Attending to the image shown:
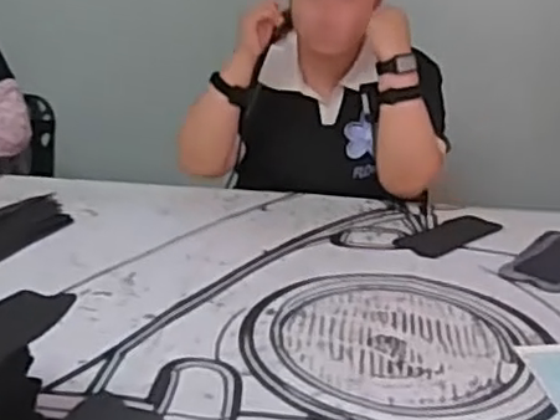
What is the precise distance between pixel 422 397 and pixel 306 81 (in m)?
0.88

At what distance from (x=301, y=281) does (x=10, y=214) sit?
1.842ft

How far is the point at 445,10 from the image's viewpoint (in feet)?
8.57

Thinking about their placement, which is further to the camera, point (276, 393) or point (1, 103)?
point (1, 103)

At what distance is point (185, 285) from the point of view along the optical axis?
1147 millimetres

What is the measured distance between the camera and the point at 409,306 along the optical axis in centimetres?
109.8

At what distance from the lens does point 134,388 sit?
89.0 cm

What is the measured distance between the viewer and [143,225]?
1.36 m

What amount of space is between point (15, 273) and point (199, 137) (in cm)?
50.2

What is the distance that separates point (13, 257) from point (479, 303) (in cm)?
67.9

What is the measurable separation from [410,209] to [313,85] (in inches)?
13.37

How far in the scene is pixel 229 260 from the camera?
1238mm

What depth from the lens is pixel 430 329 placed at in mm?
1040

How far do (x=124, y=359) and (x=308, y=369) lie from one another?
0.22 m

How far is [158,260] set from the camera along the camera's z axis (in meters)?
1.23

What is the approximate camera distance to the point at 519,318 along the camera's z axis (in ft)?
3.53

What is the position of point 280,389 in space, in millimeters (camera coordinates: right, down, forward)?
(0, 201, 906)

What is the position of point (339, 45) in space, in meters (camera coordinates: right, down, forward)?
(0.115, -0.317, 1.557)

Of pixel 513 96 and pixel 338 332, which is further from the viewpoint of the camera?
pixel 513 96

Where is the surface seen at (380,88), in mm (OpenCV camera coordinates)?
(176, -212, 1419)

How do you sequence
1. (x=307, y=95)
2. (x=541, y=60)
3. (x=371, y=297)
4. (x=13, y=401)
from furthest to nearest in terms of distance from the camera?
1. (x=541, y=60)
2. (x=307, y=95)
3. (x=371, y=297)
4. (x=13, y=401)

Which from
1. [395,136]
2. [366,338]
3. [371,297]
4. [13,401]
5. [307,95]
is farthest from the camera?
[307,95]

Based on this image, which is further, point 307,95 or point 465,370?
point 307,95
